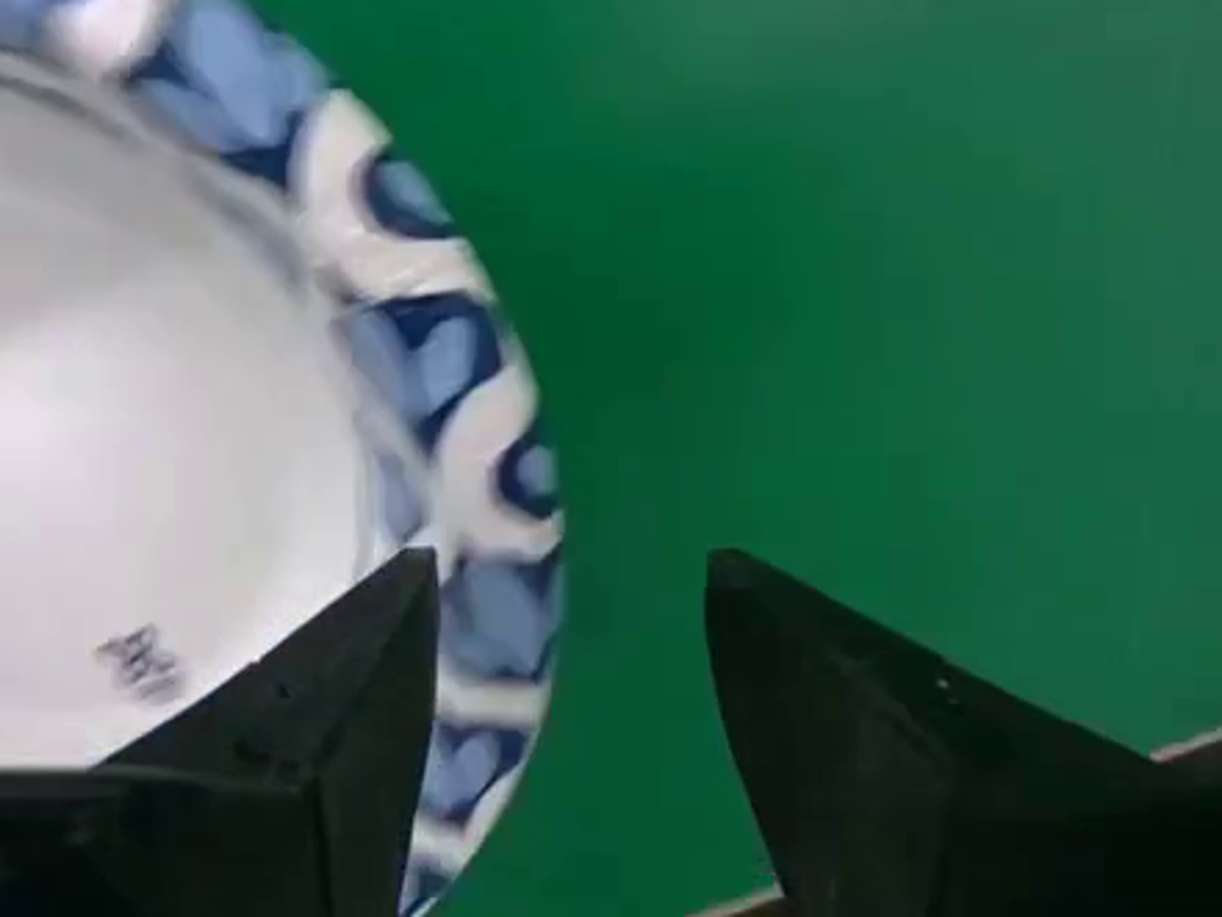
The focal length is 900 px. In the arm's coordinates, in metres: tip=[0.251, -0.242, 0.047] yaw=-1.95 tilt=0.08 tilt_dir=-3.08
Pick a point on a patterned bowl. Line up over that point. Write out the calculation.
Patterned bowl: pixel (15, 422)
Where the gripper would land: (561, 517)
Gap right in the picture ≈ -0.092 m
Gap up in the picture ≈ 0.000 m
Picture right, in the arm's axes = (cos(yaw), sin(yaw)) = (cos(-1.95), sin(-1.95)) = (-0.370, -0.929)
Picture up, in the arm's axes = (-sin(yaw), cos(yaw)) = (0.929, -0.370)
Move = gap right * picture right + gap up * picture up = -0.092 * (-0.370, -0.929) + 0.000 * (0.929, -0.370) = (0.034, 0.085) m
Target = tip + move = (0.251, -0.242) + (0.034, 0.085) = (0.285, -0.157) m
Distance to move = sqrt(0.034^2 + 0.085^2) = 0.092 m
Lined up to begin with (within 0.02 m)? 0.092 >= 0.02, so no
